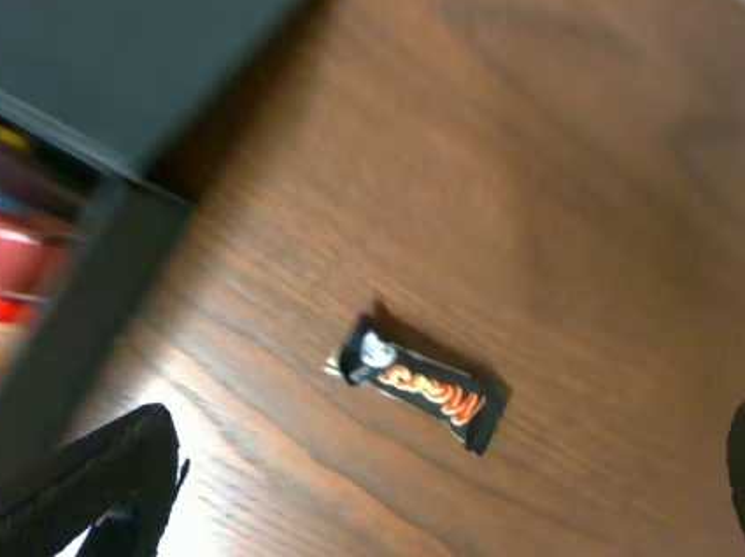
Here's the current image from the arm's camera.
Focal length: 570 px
Q: Which ways, and how much each, should the gripper shift so its fingertips land on the box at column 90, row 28?
A) 13.1 cm to the right, 5.6 cm down, 14.8 cm forward B) 13.1 cm to the right, 5.6 cm up, 14.8 cm forward C) 13.1 cm to the left, 5.6 cm up, 14.8 cm forward D) 13.1 cm to the left, 5.6 cm down, 14.8 cm forward
A: C) 13.1 cm to the left, 5.6 cm up, 14.8 cm forward
